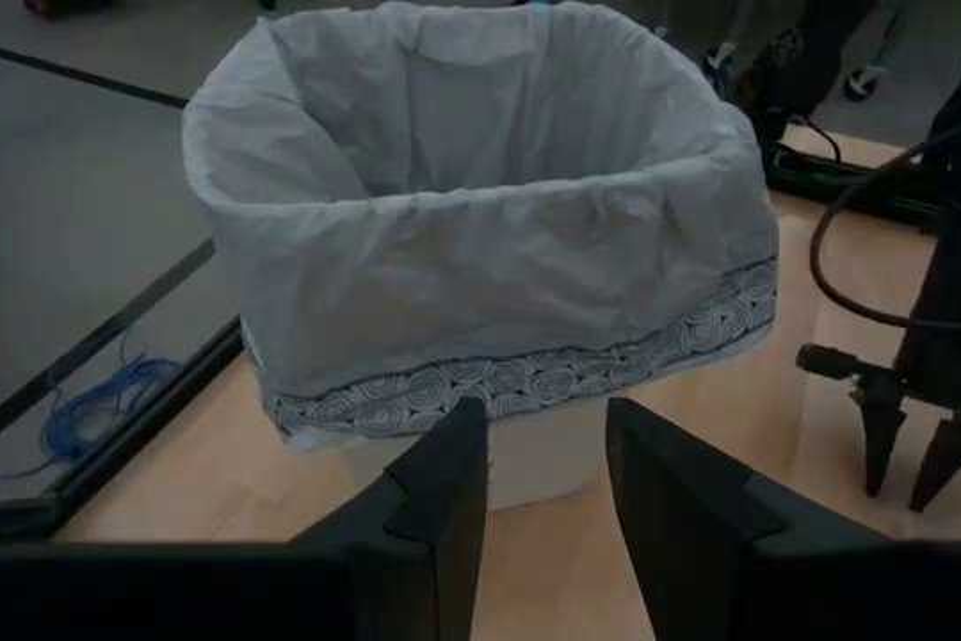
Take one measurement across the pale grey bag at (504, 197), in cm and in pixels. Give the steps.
Physical size ≈ 20.7 cm
Opposite edges: (217, 248), (758, 152)
Size in the image = √((758 - 217)² + (248 - 152)²) = 549 px
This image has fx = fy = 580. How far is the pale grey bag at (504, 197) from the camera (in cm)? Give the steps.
Depth = focal length · physical size / size in the image = 580 · 20.7 / 549 = 21.9 cm
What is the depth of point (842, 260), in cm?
62.3
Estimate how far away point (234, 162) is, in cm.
24.1
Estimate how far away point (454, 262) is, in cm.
21.0
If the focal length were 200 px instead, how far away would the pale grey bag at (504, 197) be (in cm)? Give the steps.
Depth = focal length · physical size / size in the image = 200 · 20.7 / 549 = 7.5 cm
